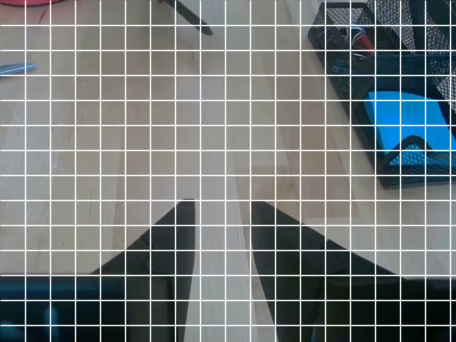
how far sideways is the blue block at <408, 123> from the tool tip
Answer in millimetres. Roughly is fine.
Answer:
Close to 184 millimetres to the right.
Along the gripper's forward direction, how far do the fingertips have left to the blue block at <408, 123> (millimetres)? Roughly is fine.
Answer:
Roughly 178 millimetres.
